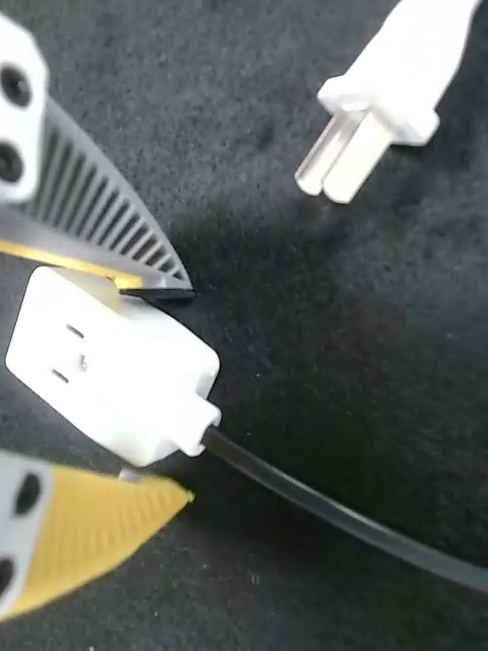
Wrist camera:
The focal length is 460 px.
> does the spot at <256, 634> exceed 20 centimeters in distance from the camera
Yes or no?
no
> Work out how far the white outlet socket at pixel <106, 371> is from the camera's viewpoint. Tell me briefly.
Estimated at 10.7 centimeters.
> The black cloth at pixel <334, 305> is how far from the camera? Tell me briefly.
About 10.8 centimeters.
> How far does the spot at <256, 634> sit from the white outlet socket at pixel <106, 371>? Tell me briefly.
The distance is about 7.8 centimeters.
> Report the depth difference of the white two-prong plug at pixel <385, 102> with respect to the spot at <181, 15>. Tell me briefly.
Just about -3.4 centimeters.
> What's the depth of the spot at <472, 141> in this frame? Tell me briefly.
Roughly 9.4 centimeters.
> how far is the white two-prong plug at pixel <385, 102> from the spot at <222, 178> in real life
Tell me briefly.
Somewhere around 4.6 centimeters.
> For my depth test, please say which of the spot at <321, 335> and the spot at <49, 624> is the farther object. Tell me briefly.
It would be the spot at <49, 624>.
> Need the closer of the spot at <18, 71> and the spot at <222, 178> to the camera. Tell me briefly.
I'd say the spot at <18, 71>.
